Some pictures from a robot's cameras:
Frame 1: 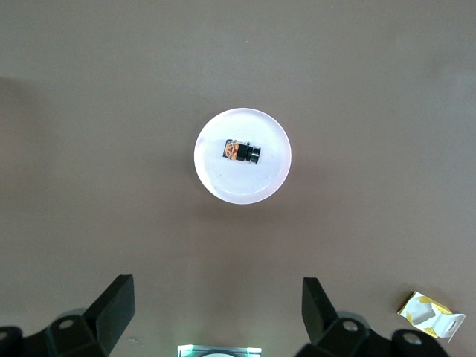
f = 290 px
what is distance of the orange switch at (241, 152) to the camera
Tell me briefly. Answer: It's 53.3 cm away.
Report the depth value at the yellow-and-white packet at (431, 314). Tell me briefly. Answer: It's 62.7 cm away.
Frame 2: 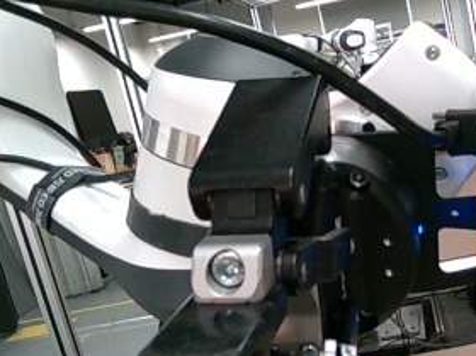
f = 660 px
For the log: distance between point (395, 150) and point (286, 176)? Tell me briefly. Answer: Somewhere around 9.5 cm.
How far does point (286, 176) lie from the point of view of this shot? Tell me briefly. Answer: The camera is 15.6 cm from point (286, 176).
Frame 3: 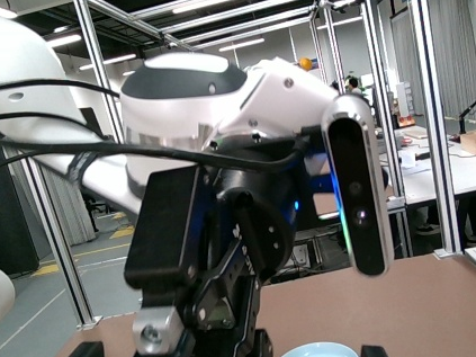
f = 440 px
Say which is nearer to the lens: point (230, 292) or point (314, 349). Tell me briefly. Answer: That would be point (230, 292).
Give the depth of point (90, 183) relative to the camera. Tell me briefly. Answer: It's 40.7 cm away.
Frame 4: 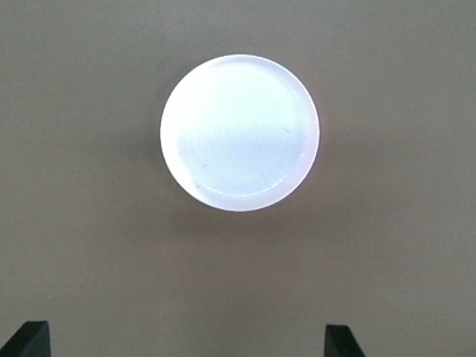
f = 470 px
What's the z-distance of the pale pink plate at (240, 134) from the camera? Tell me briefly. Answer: Estimated at 56.2 cm.
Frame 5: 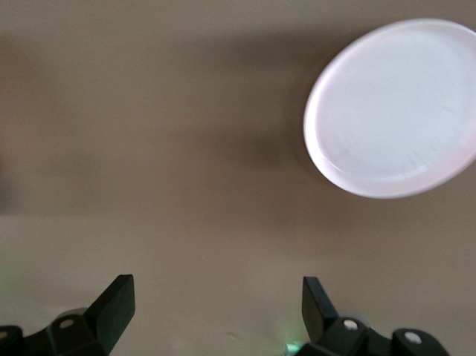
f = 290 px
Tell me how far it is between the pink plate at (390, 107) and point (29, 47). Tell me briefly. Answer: Looks like 40.0 cm.
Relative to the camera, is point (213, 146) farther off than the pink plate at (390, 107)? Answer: yes
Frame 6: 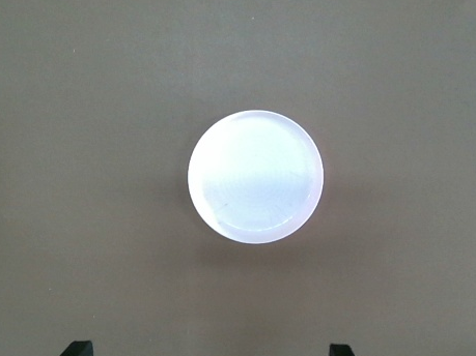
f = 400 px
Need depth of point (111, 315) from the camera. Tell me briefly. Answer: Depth: 60.7 cm.
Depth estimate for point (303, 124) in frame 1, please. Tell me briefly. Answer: It's 55.3 cm away.
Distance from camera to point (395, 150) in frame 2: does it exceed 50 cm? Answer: no
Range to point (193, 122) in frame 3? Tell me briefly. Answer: The depth is 30.7 cm.
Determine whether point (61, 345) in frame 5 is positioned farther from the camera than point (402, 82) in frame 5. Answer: no
